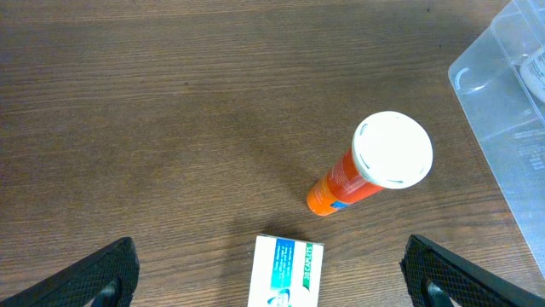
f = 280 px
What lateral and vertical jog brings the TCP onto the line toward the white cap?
5.1 cm to the right, 2.2 cm up
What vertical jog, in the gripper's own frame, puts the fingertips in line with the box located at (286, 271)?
9.1 cm down
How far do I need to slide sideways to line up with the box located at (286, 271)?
1.0 cm to the right
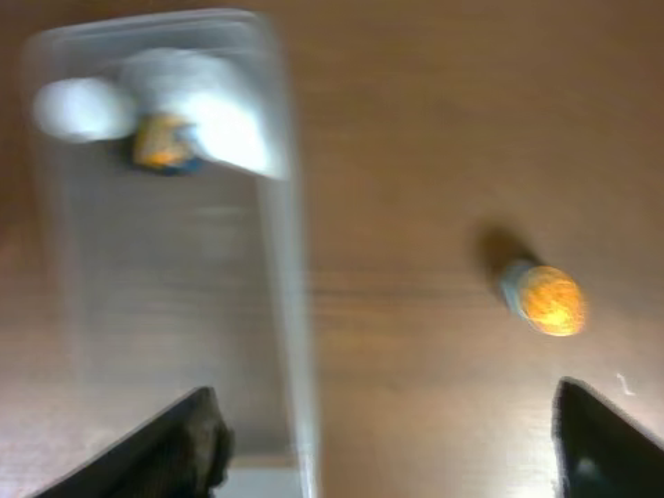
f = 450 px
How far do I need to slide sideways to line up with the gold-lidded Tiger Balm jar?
11.6 cm to the right
